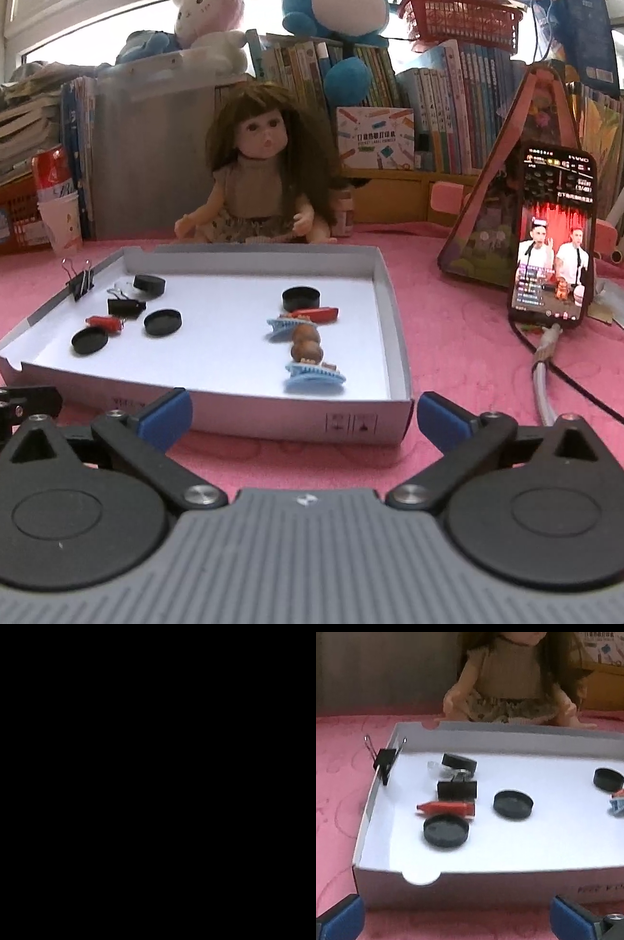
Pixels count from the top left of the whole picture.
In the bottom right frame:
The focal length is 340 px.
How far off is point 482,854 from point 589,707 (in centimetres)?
42.3

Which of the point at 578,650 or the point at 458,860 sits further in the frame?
the point at 578,650

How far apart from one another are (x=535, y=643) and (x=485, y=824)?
28.7cm

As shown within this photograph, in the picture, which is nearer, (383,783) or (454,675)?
(383,783)

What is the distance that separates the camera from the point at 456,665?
50.1 centimetres

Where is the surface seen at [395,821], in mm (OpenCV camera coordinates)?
(-58, 27, 259)

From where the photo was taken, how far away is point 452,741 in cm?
37.8

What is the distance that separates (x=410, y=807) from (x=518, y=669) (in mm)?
272

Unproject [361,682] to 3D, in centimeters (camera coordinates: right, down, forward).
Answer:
(-16.8, -16.4, 49.1)

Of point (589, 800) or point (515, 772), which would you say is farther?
point (515, 772)

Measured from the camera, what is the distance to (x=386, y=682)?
1.636 ft

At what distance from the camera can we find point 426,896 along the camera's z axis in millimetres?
182

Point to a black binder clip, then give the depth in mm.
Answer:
(457,789), 287 mm

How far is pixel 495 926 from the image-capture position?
7.25 inches

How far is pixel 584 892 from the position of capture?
0.628 ft

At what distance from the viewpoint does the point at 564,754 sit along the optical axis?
39.4 centimetres

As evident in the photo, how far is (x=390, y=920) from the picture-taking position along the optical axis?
18.3 centimetres

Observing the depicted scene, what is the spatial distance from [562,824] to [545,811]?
2.1cm
